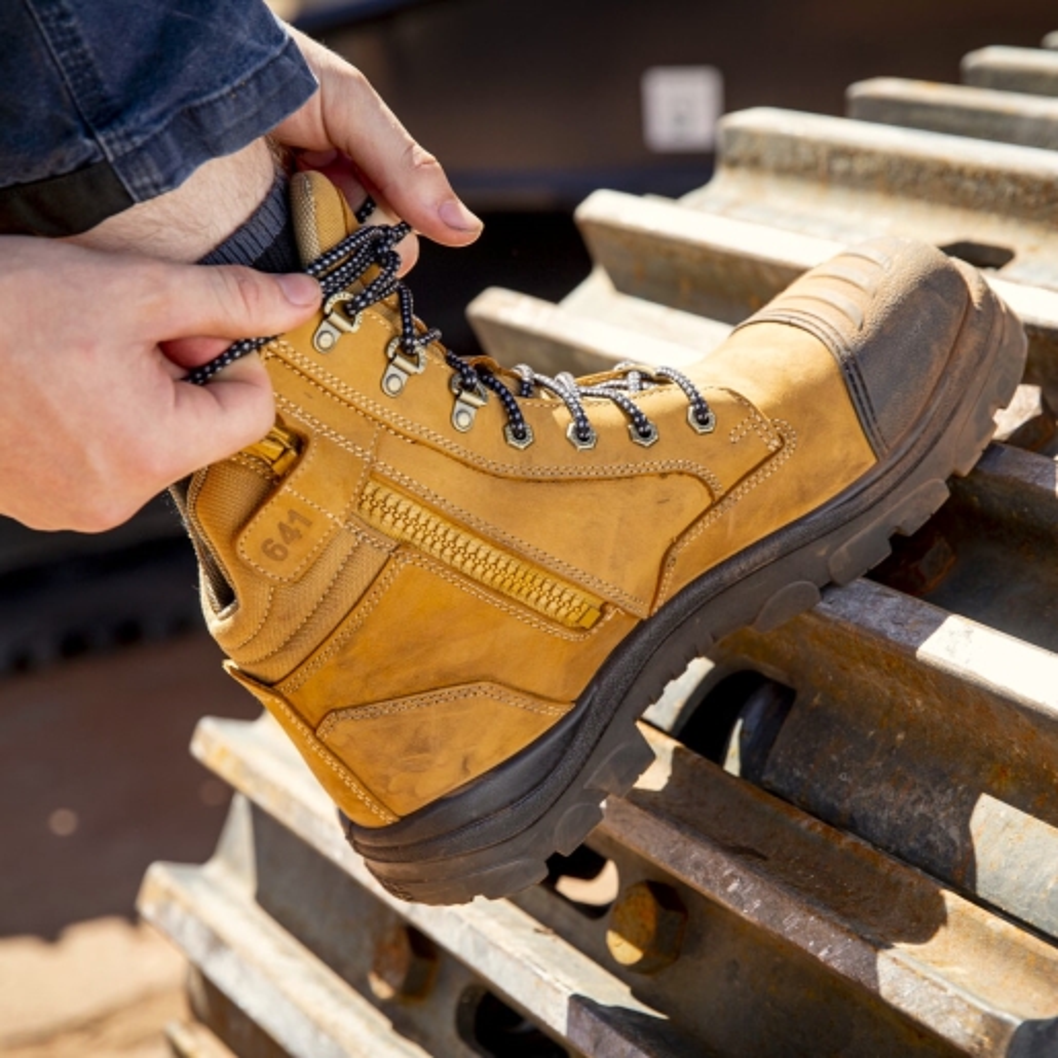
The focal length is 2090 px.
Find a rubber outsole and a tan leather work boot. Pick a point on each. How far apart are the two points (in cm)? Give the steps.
Rubber outsole: pixel (662, 650), depth ≈ 78.3 cm
Tan leather work boot: pixel (557, 533), depth ≈ 73.7 cm
Difference across the image ≈ 5.9 cm
Depth difference = 78.3 - 73.7 = 4.6 cm
Total distance = √(difference across the image² + depth difference²) = √(5.9² + 4.6²) = 7.5 cm
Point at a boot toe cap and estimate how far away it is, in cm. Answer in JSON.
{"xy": [884, 325], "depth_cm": 80.5}
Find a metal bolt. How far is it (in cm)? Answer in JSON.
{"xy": [648, 927], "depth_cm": 78.3}
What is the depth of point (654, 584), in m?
0.773
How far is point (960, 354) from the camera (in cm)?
81.0
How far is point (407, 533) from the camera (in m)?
0.704
